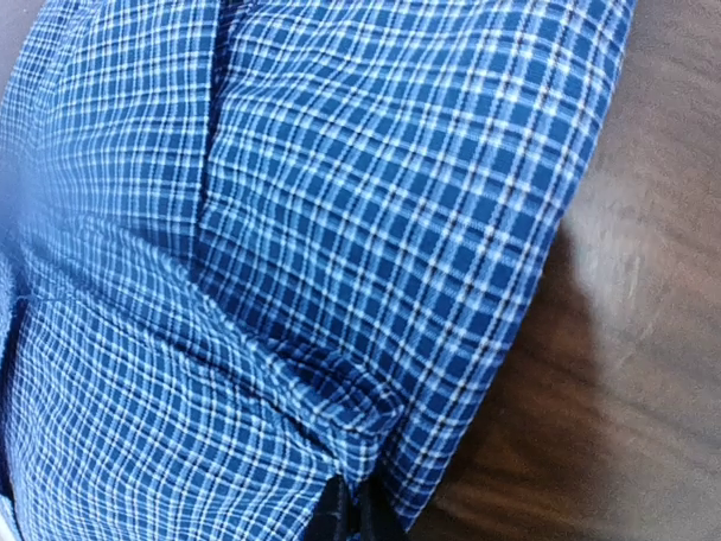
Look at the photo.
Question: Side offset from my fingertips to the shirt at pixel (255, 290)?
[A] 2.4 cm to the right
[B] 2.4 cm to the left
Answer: B

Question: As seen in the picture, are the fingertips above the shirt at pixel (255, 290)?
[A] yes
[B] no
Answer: B

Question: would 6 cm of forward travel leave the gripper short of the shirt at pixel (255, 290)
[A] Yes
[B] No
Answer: B

